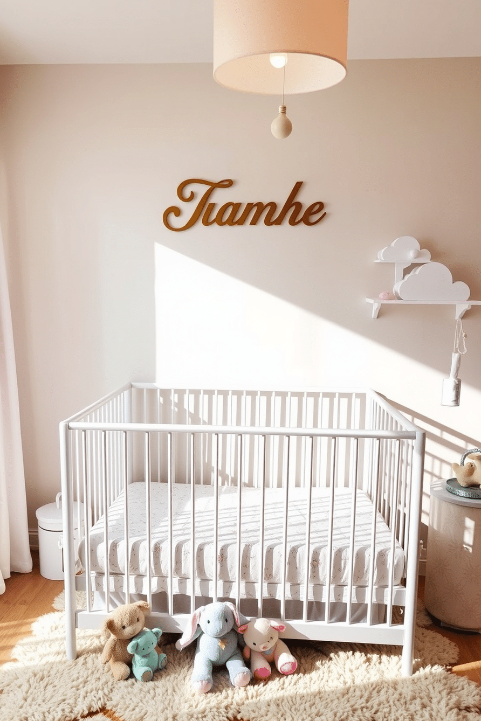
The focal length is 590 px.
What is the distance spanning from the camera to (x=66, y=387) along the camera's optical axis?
3019mm

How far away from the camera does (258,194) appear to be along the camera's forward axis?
9.33 feet

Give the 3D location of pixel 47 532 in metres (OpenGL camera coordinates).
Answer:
(-0.90, -0.80, -2.76)

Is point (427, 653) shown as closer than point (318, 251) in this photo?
Yes

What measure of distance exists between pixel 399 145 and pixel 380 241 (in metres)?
0.45

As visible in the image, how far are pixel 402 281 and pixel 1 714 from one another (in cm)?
222

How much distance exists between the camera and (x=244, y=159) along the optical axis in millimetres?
2827

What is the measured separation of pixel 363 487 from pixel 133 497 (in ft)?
3.58

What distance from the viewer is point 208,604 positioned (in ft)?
7.02

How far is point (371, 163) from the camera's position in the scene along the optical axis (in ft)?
9.17

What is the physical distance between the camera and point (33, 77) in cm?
286

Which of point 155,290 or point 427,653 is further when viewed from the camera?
point 155,290

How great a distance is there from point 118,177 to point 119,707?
7.35 ft

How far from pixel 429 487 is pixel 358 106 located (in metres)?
1.79

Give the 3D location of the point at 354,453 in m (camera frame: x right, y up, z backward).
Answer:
(0.44, -0.36, -2.30)

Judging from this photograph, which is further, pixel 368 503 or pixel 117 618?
pixel 368 503

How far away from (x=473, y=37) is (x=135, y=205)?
1654mm

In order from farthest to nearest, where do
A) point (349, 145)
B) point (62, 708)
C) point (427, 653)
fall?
point (349, 145) > point (427, 653) > point (62, 708)

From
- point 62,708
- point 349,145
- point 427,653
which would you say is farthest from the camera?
point 349,145

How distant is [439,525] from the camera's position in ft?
7.93

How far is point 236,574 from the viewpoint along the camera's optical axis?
6.96ft

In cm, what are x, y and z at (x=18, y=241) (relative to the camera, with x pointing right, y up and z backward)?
(-111, 59, -295)

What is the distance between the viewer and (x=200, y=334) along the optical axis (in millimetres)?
2942
